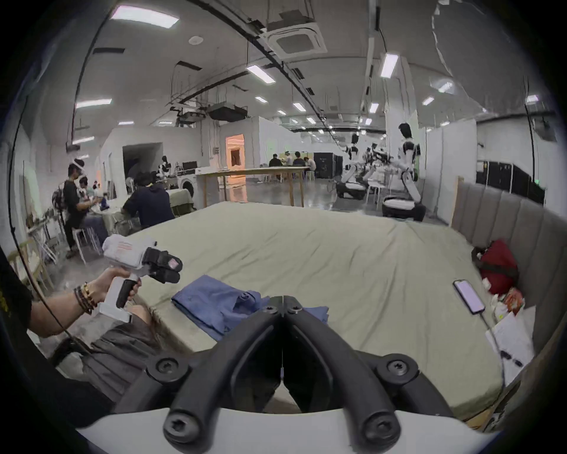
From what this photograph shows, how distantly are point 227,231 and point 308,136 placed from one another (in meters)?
8.733

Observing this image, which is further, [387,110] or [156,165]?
[156,165]

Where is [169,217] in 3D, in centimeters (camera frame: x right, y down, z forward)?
(-116.3, -9.3, 144.9)

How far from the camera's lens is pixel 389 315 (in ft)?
1.053

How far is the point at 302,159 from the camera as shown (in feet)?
20.646

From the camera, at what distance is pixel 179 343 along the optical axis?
271mm

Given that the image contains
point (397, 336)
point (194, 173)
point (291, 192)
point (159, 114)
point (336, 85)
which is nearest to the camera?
point (397, 336)

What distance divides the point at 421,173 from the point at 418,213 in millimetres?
1656

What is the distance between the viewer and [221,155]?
7.557 metres

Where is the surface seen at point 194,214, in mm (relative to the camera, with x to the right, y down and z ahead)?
(-718, -99, 1226)

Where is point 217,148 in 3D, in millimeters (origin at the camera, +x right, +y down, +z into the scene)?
(-3290, -3920, 7334)

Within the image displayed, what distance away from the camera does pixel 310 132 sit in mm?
7860

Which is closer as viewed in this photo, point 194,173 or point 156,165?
point 194,173

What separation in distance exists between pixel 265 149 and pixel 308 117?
3150mm

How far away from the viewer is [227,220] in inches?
40.66

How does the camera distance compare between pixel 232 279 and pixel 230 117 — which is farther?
pixel 230 117

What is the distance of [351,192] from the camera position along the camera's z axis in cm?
359.4

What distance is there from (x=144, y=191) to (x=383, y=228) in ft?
6.577

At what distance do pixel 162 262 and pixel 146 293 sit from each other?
0.179m

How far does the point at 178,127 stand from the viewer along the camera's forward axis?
19.040 feet

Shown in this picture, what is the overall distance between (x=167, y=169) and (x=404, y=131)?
6.794 metres

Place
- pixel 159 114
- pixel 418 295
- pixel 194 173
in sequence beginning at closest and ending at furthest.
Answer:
pixel 418 295, pixel 194 173, pixel 159 114

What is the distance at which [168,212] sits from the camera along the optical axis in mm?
1436
